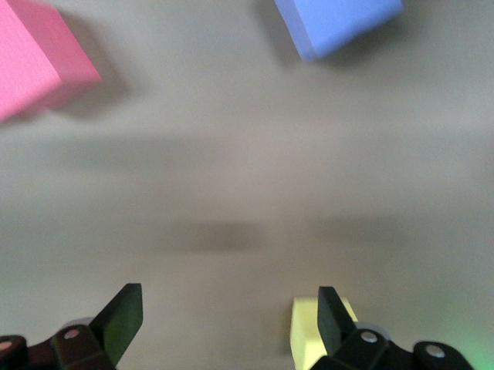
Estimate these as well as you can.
Operator: On a slide of this picture viewed from its reverse side, which way from the pink-red block at (x=38, y=62) is the purple block at (x=340, y=24), right or left?
Robot: Left.
Operator: Judged from the camera's view, is the sentence 'the yellow block at (x=305, y=331) is not on the gripper's right' false or true?
Robot: False.
Operator: In a depth map from this camera where larger values mean farther, would the yellow block at (x=305, y=331) have a larger value than the pink-red block at (x=38, y=62)?
Robot: Yes.
Operator: In a depth image where larger numbers mean farther from the camera, which would have the smaller value, the yellow block at (x=305, y=331) or the purple block at (x=340, y=24)?
Robot: The purple block.
Operator: If the purple block at (x=340, y=24) is pushed straight away from the pink-red block at (x=38, y=62), which way does the purple block at (x=340, y=24) slide in the image, right or left?
Robot: Right.
